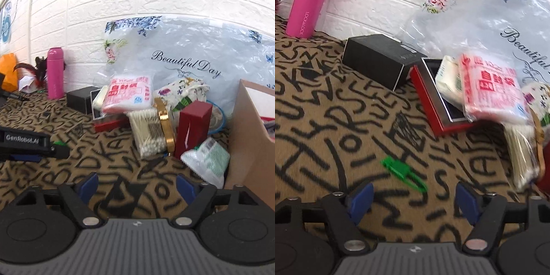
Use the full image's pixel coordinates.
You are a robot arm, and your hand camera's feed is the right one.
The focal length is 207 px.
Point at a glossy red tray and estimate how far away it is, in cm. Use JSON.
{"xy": [432, 108], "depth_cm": 24.3}
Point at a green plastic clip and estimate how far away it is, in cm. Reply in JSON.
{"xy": [403, 170], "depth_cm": 18.2}
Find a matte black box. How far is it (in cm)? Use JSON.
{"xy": [379, 58], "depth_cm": 26.8}
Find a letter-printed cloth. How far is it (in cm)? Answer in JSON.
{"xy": [279, 119], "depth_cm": 16.7}
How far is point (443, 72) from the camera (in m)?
0.249
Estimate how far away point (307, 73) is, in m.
0.234
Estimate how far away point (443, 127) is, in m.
0.235
